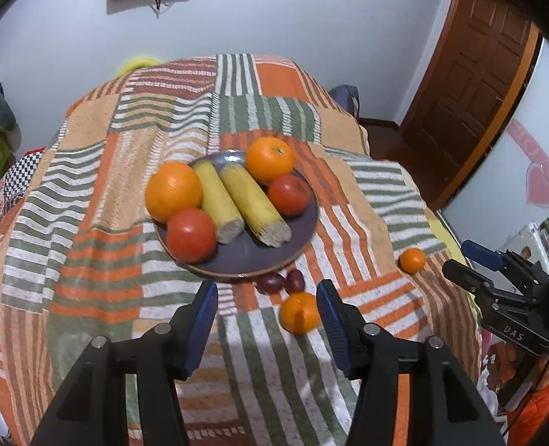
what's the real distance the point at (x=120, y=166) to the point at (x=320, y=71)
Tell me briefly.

roughly 145.0 cm

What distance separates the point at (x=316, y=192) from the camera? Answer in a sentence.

The point at (x=316, y=192) sits about 30.4 cm away.

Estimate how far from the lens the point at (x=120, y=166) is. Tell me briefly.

About 26.8 cm from the camera.

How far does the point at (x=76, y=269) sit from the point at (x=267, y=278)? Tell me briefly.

21.8 cm or so.

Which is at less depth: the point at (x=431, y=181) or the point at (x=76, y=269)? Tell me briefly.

Should be the point at (x=76, y=269).

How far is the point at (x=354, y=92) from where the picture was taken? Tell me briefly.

122.3 cm or so.

